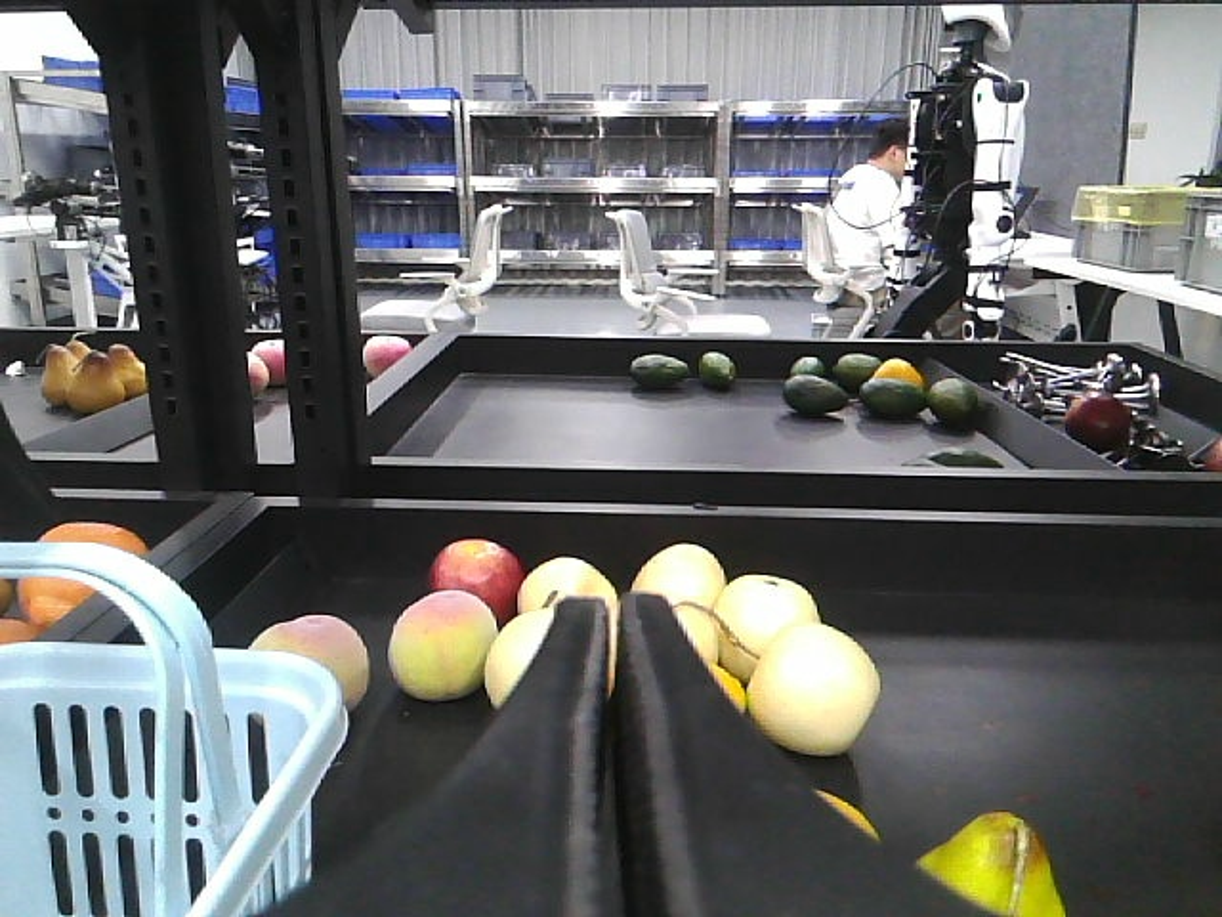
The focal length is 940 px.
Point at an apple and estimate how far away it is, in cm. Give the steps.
Pixel: (443, 635)
Opposite edges: (424, 698), (457, 590)
Size in the image = sqrt((457 - 424)^2 + (698 - 590)^2) = 113 px
Real size ≈ 7.8 cm
Depth = focal length * real size / size in the image = 940 * 7.8 / 113 = 64.9 cm
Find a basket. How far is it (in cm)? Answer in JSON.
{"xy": [163, 763], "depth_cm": 31.1}
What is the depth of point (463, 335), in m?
1.644
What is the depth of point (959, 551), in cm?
83.4
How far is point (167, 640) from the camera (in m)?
0.291
